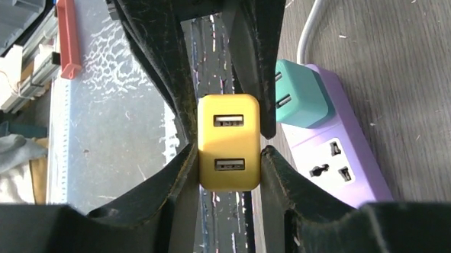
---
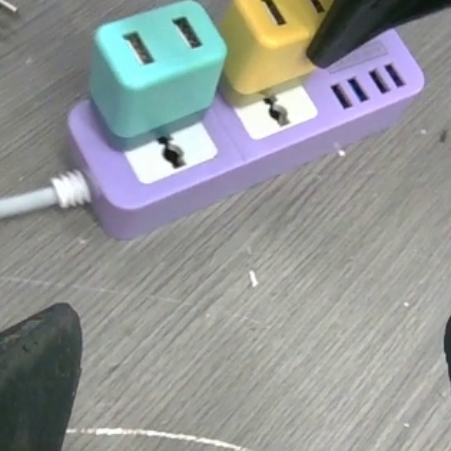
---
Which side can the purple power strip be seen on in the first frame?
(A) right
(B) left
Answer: (A)
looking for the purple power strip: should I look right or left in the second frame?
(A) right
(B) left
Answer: (B)
